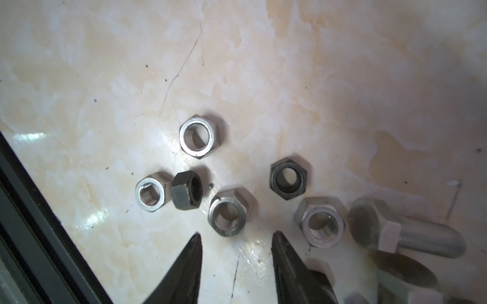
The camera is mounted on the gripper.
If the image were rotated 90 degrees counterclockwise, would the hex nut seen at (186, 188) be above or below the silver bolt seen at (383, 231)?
Below.
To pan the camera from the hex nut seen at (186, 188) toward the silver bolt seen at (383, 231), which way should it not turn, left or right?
Left.
